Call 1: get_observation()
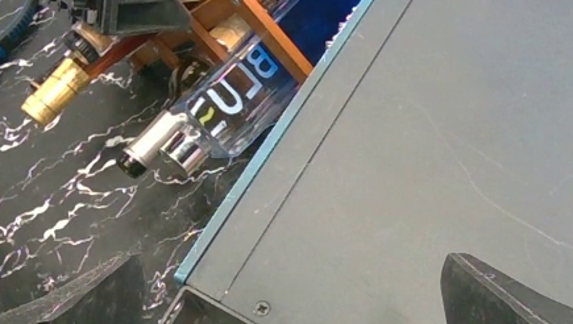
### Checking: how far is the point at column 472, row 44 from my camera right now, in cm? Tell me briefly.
About 25.5 cm.

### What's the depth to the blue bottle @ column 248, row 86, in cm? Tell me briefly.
It's 52.8 cm away.

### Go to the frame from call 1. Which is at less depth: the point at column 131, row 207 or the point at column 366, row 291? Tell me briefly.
The point at column 366, row 291, I think.

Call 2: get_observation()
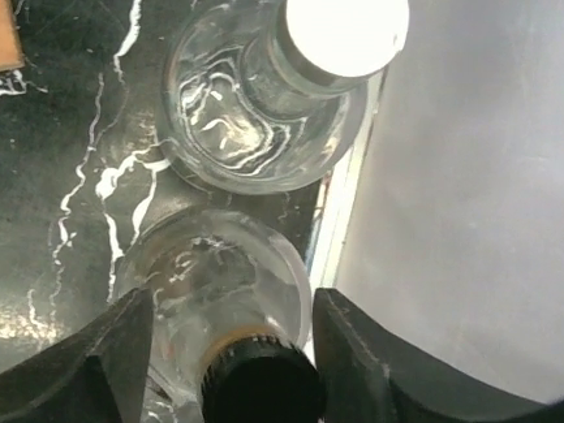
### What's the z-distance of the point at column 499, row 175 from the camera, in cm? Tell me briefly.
25.0 cm from the camera.

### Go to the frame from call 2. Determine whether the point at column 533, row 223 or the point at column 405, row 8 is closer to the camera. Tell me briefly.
Looks like the point at column 405, row 8.

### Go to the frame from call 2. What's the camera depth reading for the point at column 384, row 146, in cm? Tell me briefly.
38.2 cm from the camera.

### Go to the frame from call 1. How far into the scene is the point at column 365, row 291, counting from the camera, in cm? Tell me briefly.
Roughly 20.3 cm.

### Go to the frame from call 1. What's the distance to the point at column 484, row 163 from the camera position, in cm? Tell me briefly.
Roughly 22.6 cm.

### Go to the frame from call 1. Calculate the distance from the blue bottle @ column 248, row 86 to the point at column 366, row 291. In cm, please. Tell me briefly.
That's roughly 35.1 cm.

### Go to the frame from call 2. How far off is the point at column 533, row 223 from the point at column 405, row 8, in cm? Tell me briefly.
About 10.9 cm apart.

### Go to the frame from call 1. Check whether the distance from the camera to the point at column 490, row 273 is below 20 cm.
Yes

